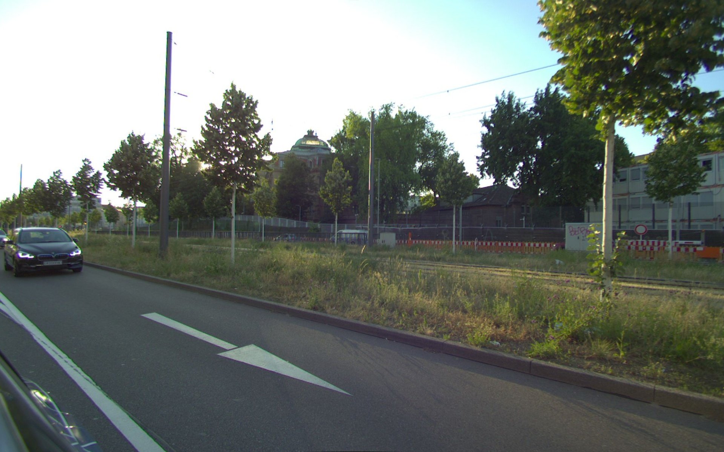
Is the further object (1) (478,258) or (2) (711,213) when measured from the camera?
(2) (711,213)

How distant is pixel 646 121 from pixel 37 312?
10888 mm

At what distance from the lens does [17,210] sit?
45.3m

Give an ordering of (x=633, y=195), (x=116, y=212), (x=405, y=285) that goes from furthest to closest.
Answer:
(x=116, y=212) > (x=633, y=195) > (x=405, y=285)

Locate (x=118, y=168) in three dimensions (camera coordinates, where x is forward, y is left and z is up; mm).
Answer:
(18473, 11688, 2663)

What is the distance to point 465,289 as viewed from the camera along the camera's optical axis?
8677 millimetres

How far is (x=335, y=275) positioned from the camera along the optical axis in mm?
9003

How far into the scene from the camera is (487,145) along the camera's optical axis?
37.1m

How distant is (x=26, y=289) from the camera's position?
9.84 metres

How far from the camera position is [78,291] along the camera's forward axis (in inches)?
364

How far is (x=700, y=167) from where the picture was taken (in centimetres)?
1518

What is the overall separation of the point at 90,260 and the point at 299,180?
58113 millimetres

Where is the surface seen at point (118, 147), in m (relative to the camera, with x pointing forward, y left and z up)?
(18.31, 11.57, 3.63)

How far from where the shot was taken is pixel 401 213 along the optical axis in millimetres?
59184

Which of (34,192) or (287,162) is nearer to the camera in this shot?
(34,192)

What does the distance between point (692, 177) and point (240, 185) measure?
17819mm

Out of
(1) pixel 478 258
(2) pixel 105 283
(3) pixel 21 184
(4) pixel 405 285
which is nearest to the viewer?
(4) pixel 405 285

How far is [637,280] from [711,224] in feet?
95.5

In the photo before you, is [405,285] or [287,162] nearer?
[405,285]

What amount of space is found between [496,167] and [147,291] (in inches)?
1464

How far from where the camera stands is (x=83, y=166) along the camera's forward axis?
83.3ft

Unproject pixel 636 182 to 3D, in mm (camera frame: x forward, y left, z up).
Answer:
(37863, -28212, 4144)

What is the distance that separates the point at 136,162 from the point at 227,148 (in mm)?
9158
